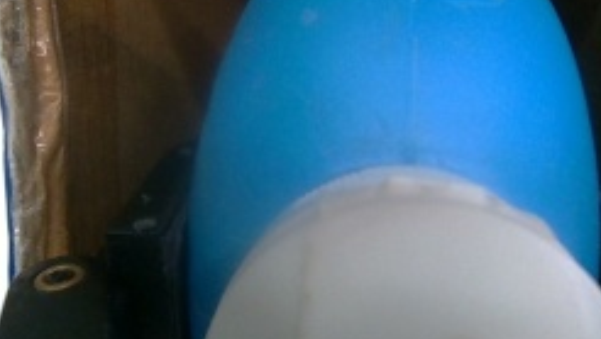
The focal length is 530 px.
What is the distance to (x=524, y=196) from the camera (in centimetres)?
7.0

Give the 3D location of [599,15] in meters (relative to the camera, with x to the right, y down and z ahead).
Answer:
(0.061, -0.031, 0.105)

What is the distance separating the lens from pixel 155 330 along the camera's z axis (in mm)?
78

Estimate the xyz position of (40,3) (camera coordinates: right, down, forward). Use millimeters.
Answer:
(-35, -23, 72)

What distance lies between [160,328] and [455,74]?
0.054 metres

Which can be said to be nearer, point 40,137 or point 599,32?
point 40,137

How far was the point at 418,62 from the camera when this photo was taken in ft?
0.227

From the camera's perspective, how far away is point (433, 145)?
68mm

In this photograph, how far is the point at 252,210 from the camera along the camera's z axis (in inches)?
2.84

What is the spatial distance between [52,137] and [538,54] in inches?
2.76

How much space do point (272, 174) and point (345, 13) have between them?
24 mm

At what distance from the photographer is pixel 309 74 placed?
7.1 cm

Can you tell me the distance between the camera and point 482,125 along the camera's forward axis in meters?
0.069

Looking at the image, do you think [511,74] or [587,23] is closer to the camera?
[511,74]

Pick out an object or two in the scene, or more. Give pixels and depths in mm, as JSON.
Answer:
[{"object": "blue bottle", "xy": [406, 91], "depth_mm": 69}, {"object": "white cap", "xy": [418, 323], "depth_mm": 52}]

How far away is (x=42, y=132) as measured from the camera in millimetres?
75
